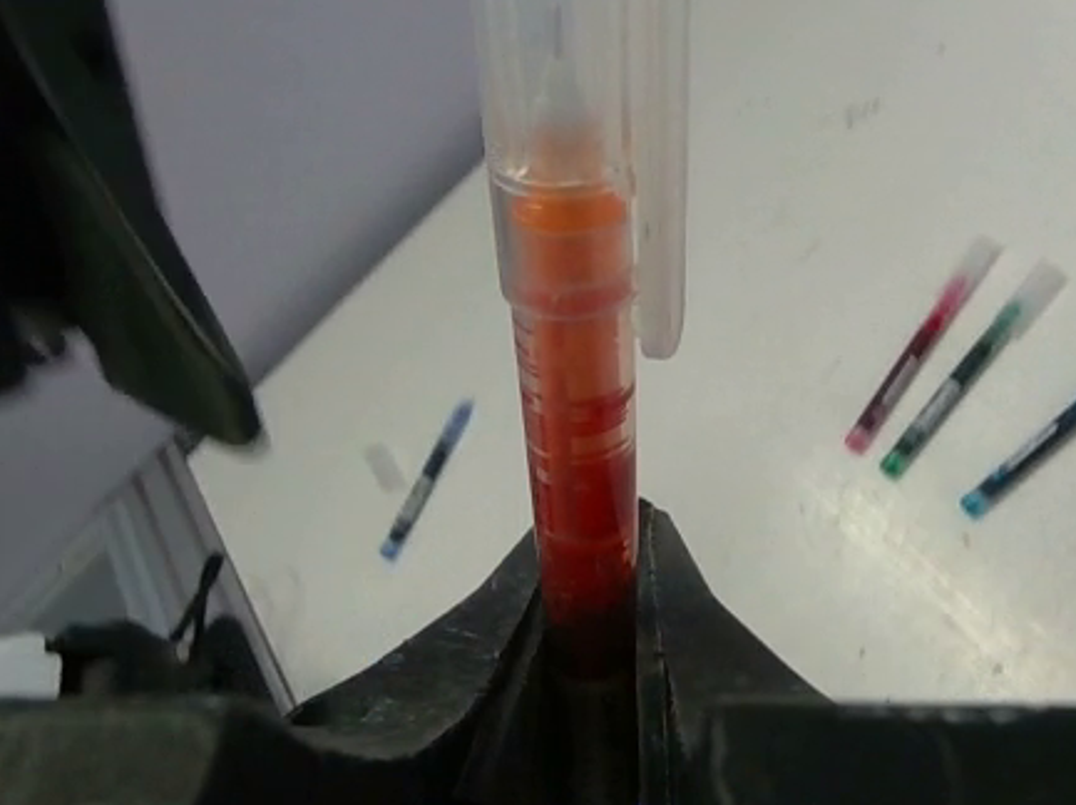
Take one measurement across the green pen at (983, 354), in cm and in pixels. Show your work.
Actual size ≈ 14.5 cm
Endpoints: (886, 474), (1055, 268)
Size in pixels = √((1055 - 886)² + (474 - 268)²) = 266 px
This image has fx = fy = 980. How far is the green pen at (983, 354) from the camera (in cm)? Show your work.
Depth = focal length × actual size / size in pixels = 980 × 14.5 / 266 = 53.4 cm
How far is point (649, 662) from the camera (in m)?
0.091
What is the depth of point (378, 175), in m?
0.776
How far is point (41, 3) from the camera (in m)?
0.169
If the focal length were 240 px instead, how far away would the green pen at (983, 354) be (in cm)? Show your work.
Depth = focal length × actual size / size in pixels = 240 × 14.5 / 266 = 13.1 cm
